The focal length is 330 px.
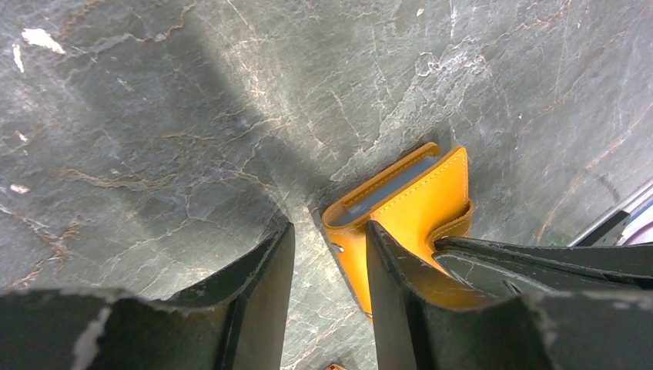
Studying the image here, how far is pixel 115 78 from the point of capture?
9.3 cm

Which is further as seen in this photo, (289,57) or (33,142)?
(289,57)

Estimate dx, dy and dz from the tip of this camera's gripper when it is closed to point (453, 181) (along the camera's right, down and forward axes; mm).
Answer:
(62, -21, 16)

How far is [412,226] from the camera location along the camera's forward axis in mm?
166

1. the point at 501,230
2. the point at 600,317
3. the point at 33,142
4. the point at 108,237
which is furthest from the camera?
the point at 501,230

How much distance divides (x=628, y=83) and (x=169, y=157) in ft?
1.068

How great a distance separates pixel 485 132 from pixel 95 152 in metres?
0.186

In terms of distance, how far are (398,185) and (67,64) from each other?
0.128 m

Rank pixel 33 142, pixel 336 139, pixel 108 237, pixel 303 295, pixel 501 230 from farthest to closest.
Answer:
pixel 501 230, pixel 303 295, pixel 336 139, pixel 108 237, pixel 33 142

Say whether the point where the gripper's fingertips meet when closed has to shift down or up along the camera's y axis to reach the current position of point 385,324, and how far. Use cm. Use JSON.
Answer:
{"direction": "down", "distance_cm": 2.0}

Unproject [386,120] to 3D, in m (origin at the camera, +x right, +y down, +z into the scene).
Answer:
(0.024, -0.029, 0.150)

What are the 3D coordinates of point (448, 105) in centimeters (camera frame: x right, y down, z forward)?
(5.8, -4.0, 16.6)

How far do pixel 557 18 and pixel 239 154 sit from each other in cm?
18.2

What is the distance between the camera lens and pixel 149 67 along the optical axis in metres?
0.096

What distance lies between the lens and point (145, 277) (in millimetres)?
127

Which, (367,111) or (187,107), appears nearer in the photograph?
(187,107)

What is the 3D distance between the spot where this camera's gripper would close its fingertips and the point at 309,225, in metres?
0.011

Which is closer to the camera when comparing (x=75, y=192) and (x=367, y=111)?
(x=75, y=192)

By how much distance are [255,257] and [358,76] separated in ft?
0.263

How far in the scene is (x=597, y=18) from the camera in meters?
0.194

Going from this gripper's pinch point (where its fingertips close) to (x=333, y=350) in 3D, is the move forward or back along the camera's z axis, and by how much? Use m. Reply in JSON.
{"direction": "forward", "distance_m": 0.072}

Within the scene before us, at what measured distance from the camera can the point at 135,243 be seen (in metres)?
0.119

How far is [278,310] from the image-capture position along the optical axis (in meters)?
0.104

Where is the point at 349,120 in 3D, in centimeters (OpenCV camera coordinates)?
(0.7, -2.7, 14.0)

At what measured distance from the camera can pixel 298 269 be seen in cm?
16.7

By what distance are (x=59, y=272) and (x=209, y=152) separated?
0.208ft

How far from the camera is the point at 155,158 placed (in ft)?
0.355
